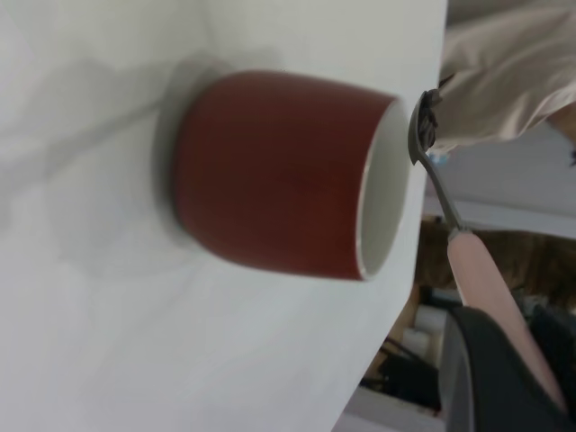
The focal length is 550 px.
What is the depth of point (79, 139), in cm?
20.1
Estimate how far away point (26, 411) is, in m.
0.201
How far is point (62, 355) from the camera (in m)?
0.212
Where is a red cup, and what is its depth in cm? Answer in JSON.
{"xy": [291, 179], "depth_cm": 21.7}
